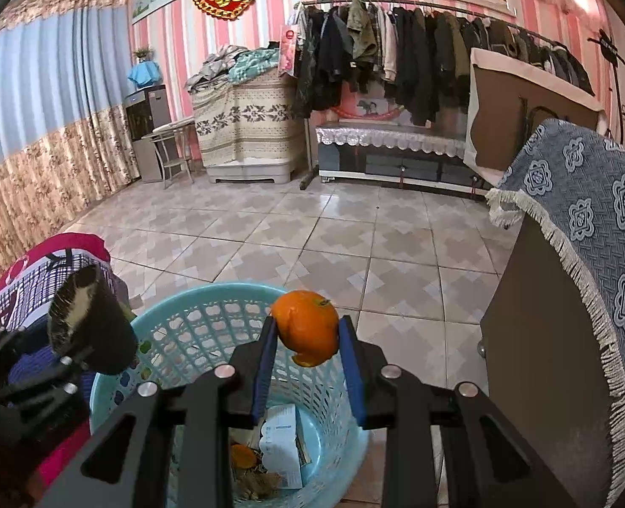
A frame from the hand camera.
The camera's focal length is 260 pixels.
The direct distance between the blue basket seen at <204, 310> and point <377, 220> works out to 1.199 m.
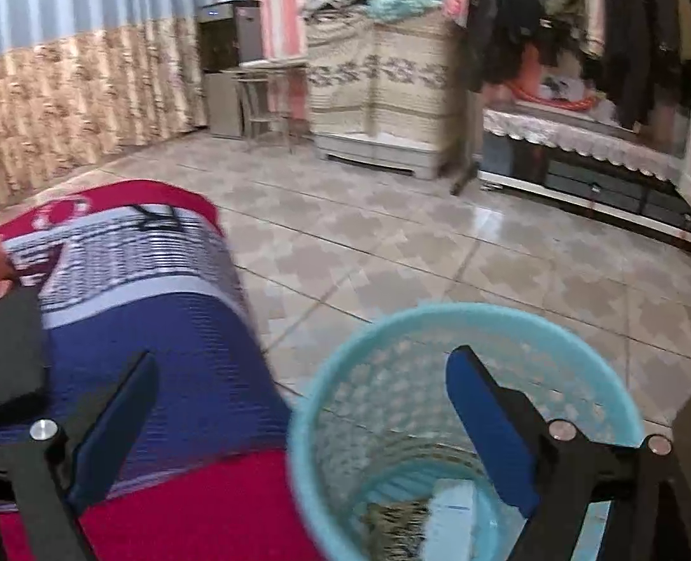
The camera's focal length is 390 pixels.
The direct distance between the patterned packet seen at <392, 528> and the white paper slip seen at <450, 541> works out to 0.064 m.
